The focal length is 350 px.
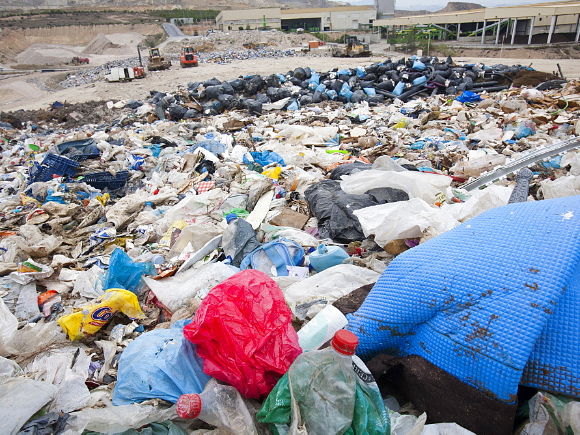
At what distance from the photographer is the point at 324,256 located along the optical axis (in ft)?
8.40

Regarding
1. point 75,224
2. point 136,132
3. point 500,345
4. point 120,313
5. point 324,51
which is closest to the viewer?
point 500,345

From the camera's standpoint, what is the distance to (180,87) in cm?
1403

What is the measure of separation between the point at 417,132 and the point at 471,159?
198cm

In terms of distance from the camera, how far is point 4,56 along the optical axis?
31.8 m

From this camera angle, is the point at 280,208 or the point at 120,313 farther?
the point at 280,208

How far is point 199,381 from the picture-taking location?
1570 mm

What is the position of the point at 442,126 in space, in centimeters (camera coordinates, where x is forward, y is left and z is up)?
(671, -292, 173)

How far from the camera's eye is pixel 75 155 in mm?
5714

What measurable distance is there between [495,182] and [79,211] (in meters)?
4.89

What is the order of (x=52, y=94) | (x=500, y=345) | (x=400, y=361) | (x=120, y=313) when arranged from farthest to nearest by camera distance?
(x=52, y=94) → (x=120, y=313) → (x=400, y=361) → (x=500, y=345)

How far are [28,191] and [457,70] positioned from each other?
11456 millimetres

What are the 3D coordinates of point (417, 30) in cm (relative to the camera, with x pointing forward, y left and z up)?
(2817, -1024, 1502)

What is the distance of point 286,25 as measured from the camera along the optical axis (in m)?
47.7

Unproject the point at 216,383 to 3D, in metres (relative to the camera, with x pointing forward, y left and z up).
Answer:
(1.50, 0.32, -0.71)

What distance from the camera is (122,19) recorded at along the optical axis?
48.1 m

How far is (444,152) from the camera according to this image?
204 inches

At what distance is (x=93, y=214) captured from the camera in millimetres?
4323

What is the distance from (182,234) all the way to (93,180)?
8.91ft

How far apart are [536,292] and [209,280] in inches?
78.3

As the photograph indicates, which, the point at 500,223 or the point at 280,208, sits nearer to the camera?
the point at 500,223

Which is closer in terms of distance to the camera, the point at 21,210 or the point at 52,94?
the point at 21,210

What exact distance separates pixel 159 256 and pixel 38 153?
5885 mm
